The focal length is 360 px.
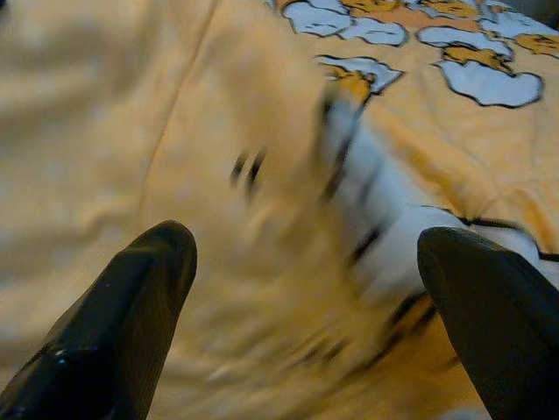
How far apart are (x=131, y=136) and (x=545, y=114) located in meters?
0.366

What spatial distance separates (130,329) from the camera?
0.202ft

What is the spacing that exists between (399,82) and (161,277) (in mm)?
334

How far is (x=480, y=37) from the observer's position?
486 millimetres

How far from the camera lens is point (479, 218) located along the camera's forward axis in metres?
0.218

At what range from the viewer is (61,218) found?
19.0cm

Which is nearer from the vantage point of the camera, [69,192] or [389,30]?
[69,192]

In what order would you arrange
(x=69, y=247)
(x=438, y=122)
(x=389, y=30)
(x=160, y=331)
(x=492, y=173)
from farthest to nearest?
(x=389, y=30), (x=438, y=122), (x=492, y=173), (x=69, y=247), (x=160, y=331)

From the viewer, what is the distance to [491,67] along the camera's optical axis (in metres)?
0.403

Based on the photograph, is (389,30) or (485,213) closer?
(485,213)

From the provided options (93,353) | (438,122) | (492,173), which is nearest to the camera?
(93,353)

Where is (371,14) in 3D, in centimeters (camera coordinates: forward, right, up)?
(50.7, 13.3, 28.4)

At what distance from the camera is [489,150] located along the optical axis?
0.278 metres

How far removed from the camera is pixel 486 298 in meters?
0.074

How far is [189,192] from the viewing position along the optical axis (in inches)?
7.75

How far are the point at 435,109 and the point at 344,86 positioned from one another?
0.084 metres

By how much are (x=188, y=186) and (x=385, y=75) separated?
0.252 meters

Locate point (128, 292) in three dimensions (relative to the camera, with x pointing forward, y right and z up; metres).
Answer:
(0.064, -0.028, -0.015)

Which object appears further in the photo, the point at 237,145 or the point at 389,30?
the point at 389,30

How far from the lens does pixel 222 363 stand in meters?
0.198

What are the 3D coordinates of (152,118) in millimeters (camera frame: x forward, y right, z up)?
(208, -76, 54)

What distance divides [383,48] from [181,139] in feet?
1.007

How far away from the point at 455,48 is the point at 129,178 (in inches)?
16.91
